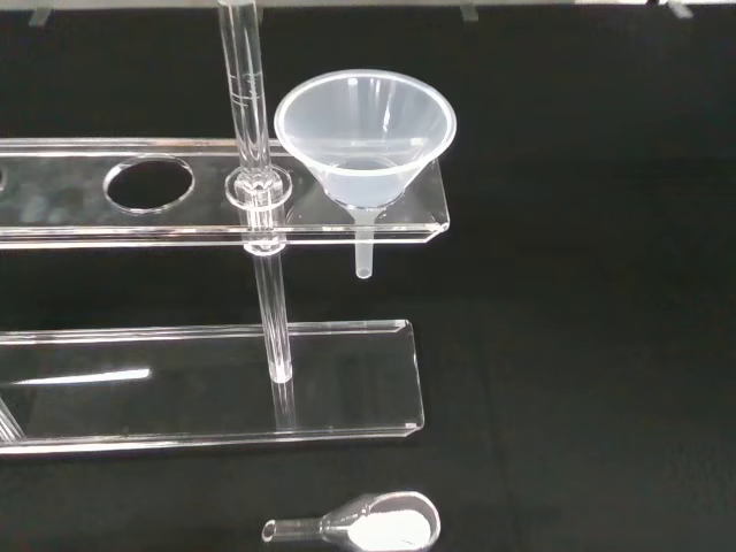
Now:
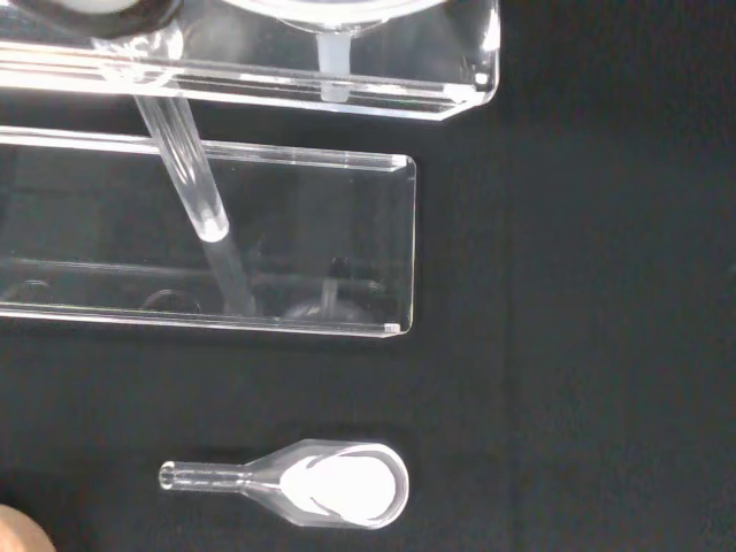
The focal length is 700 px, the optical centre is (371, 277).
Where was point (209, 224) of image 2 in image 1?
[280, 369]
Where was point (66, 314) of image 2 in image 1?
[186, 441]
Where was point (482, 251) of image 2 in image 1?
[464, 373]
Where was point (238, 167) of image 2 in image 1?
[294, 339]
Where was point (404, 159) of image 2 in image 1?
[403, 322]
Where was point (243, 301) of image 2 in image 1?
[304, 421]
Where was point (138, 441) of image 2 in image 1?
[243, 519]
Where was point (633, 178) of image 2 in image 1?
[556, 320]
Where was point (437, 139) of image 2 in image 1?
[422, 309]
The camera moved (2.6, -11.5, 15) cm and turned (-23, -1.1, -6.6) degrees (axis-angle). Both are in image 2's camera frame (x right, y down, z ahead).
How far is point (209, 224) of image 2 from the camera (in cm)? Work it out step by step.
In image 1: (280, 369)
Lens distortion: small
Without the rotation = (280, 369) rotated by (23, 1.1, 6.6) degrees = (298, 73)
Disparity in y = 73 - 224 = -151 px
Pixels from centre = 73 - 277 = -204 px
Depth = (focal length * move down - pixels from centre * move ahead) / disparity = (700 * (-11.5) - (-204) * 15) / (-151) = (-8050 - (-3060)) / (-151) = -4990 / (-151) = 33.0 cm
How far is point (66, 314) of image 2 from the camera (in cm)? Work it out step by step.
In image 1: (186, 441)
Lens distortion: small
Without the rotation = (186, 441) rotated by (23, 1.1, 6.6) degrees = (200, 135)
Disparity in y = 135 - 314 = -179 px
Pixels from centre = 135 - 277 = -142 px
Depth = (focal length * move down - pixels from centre * move ahead) / disparity = (700 * (-11.5) - (-142) * 15) / (-179) = (-8050 - (-2130)) / (-179) = -5920 / (-179) = 33.1 cm
